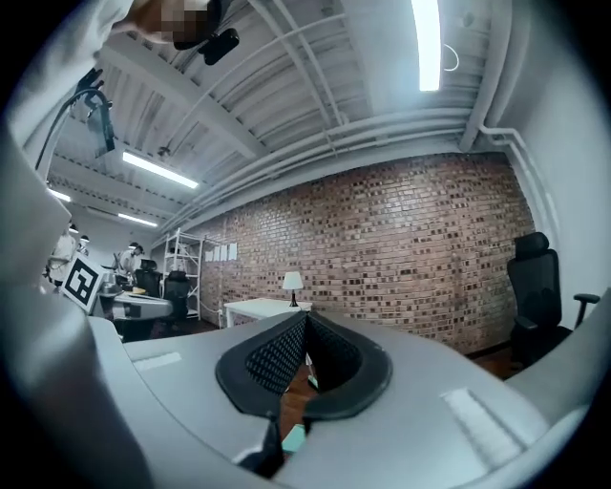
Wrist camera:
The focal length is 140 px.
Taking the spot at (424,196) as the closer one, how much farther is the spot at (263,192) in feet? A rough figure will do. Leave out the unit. 3
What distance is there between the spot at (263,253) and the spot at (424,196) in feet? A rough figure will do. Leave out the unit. 7
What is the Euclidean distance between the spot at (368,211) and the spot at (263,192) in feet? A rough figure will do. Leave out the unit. 6
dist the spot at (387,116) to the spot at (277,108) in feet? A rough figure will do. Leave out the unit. 4
